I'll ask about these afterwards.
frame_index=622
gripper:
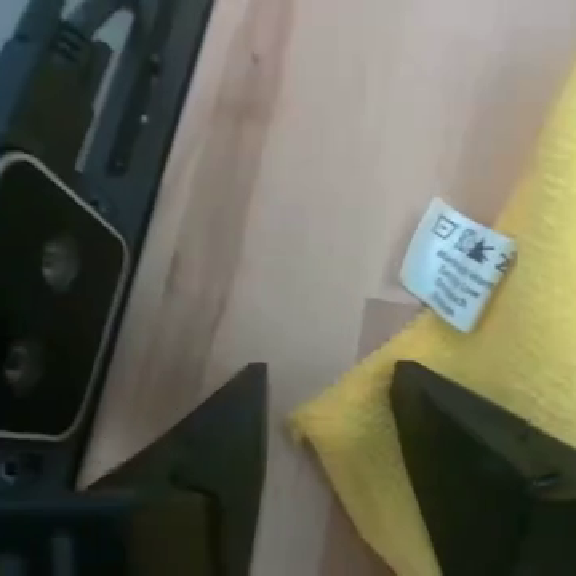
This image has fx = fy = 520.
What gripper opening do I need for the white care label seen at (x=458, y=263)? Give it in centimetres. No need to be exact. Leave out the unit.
2
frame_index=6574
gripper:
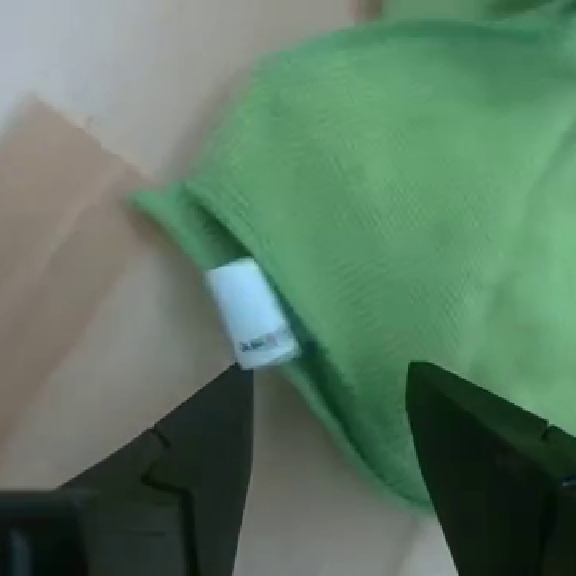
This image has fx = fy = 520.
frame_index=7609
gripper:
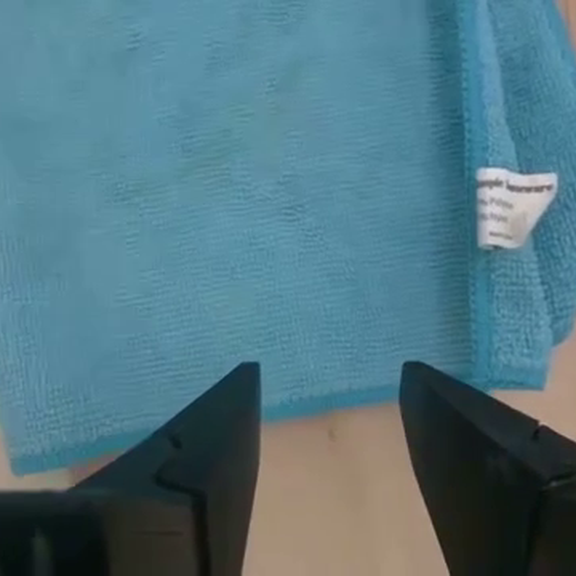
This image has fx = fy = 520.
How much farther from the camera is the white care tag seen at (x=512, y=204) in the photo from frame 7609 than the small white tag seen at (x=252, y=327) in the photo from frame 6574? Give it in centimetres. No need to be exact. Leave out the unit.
4
